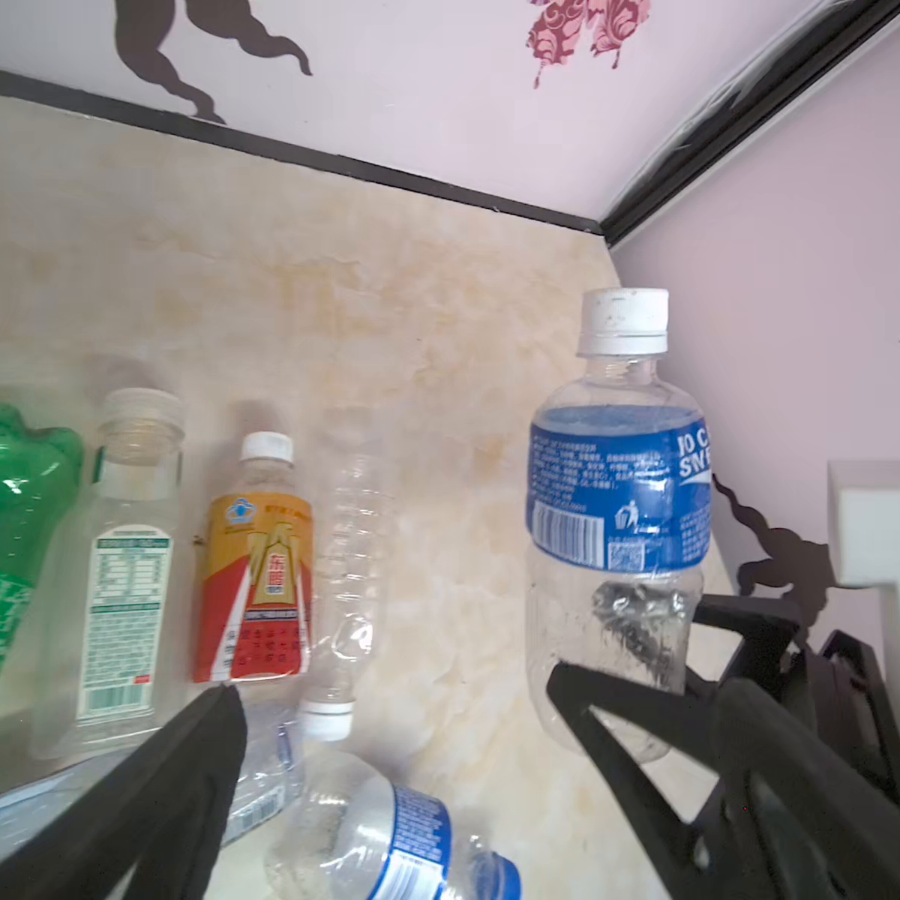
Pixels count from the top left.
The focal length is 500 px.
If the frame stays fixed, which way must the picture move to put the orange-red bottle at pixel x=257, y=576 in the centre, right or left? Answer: Right
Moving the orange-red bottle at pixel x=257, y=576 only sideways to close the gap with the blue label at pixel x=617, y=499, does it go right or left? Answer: Right
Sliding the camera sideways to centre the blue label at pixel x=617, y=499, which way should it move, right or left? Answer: Right
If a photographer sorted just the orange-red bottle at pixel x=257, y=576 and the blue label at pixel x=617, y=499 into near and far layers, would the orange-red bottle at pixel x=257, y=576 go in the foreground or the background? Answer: The background
